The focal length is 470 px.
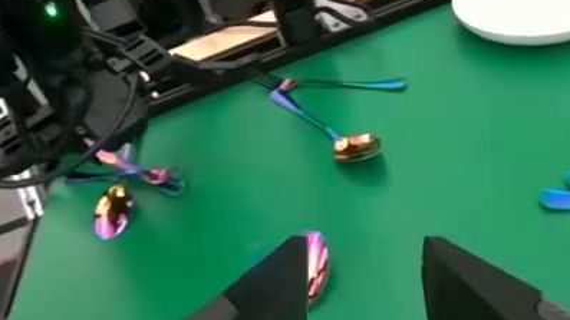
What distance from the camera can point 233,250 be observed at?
40.6 cm

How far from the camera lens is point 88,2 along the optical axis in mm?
2551

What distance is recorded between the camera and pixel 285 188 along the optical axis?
0.440m

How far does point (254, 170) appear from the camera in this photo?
47.3 cm

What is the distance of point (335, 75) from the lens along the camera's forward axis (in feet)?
1.795

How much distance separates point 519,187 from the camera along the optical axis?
35.2cm

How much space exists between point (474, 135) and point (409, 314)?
18.2cm

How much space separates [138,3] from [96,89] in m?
2.526

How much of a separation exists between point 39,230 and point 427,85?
0.442 m

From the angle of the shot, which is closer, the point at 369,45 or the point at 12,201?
the point at 369,45

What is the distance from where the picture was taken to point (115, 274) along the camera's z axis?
43.2cm

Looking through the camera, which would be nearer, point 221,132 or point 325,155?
point 325,155

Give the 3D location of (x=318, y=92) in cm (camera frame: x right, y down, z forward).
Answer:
(3.9, -7.7, 53.5)

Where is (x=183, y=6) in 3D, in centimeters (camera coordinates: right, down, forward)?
(-56.3, -85.8, 266.7)

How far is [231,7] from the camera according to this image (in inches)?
108.92

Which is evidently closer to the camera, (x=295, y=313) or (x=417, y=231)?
(x=295, y=313)

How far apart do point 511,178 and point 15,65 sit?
393 mm

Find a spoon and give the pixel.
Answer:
(316,263)
